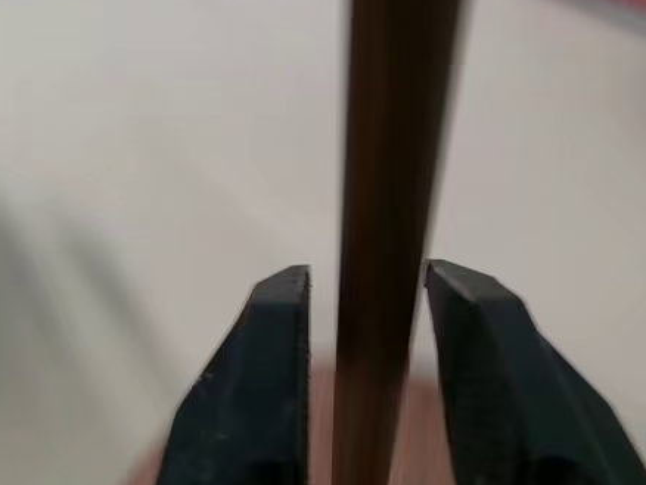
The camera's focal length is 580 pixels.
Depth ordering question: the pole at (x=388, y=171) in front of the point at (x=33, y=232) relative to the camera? yep
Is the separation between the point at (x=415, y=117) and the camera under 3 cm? nope
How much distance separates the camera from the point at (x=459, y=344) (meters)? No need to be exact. 0.08 m
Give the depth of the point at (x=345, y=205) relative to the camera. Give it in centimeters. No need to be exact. 7 cm
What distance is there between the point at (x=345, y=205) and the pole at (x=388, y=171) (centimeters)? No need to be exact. 1 cm
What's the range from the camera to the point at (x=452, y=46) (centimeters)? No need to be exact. 6 cm
